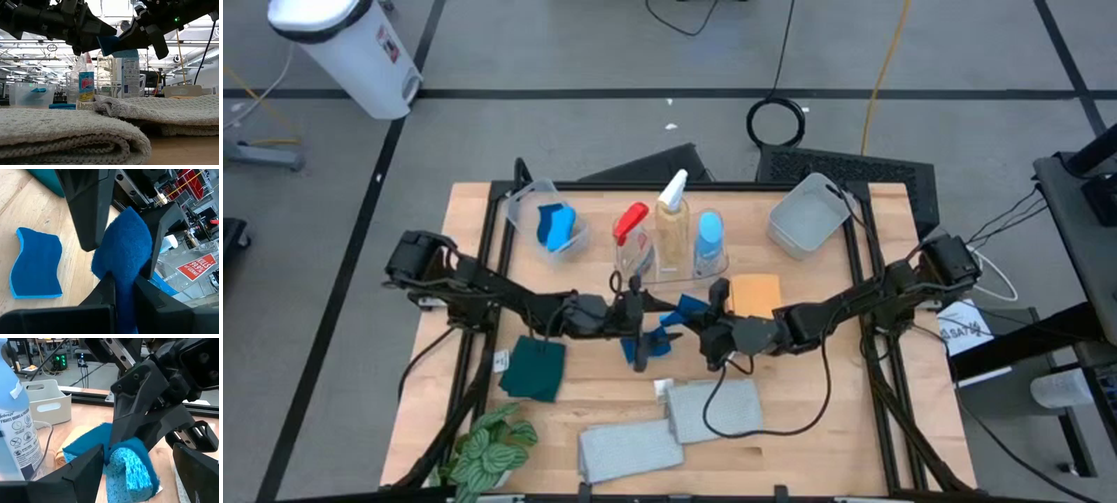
| axial distance tip to the blue-capped bottle near (x=4, y=425) | 5 cm |
| left or right the blue-capped bottle near (x=4, y=425) | left |
